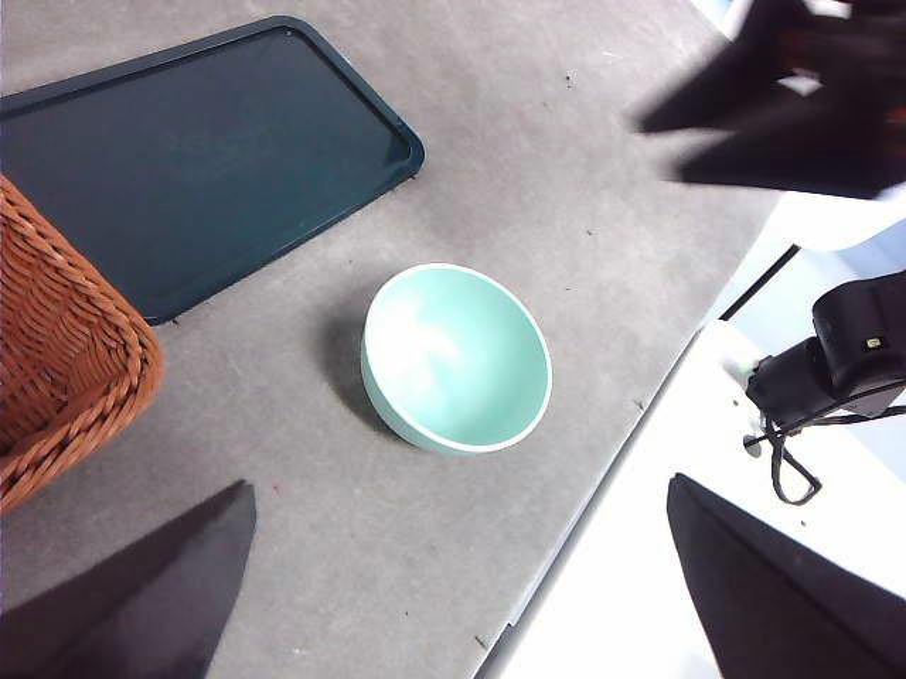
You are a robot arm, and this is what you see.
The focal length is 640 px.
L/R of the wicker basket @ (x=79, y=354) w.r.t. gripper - Left.
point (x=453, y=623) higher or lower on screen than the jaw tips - Lower.
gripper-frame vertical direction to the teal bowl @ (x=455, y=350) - Down.
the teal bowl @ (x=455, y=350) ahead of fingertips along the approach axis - 30.2 cm.
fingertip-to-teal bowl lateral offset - Left: 0.7 cm.
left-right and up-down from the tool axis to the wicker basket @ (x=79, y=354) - Left: 18.0 cm; down: 4.1 cm.
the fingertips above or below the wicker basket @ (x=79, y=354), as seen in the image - Below.
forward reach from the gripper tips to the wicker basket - 17.5 cm.
